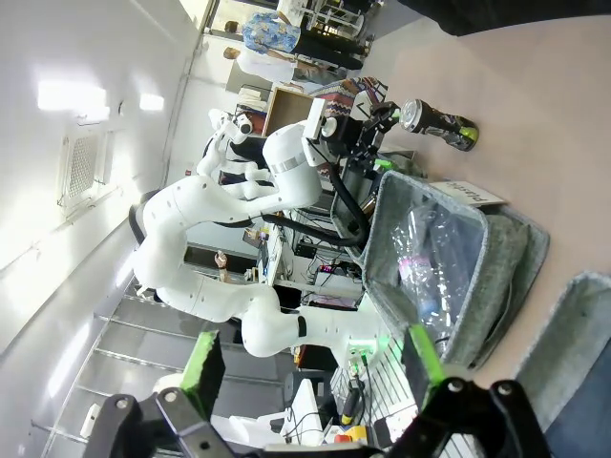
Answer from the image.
> How much deeper does the surface at (78, 210) sit in the image than the surface at (484, 65)?
2.18 meters.
> How much further from the camera does the surface at (33, 247) appear to be than the surface at (438, 254)?
1.44 meters.
> How far off is the surface at (337, 425) from whoever took this picture?
1.01 meters.
> How far from the camera would you say the surface at (52, 384) is?
2.41 meters.
> depth of the surface at (123, 159)
3.42 meters.
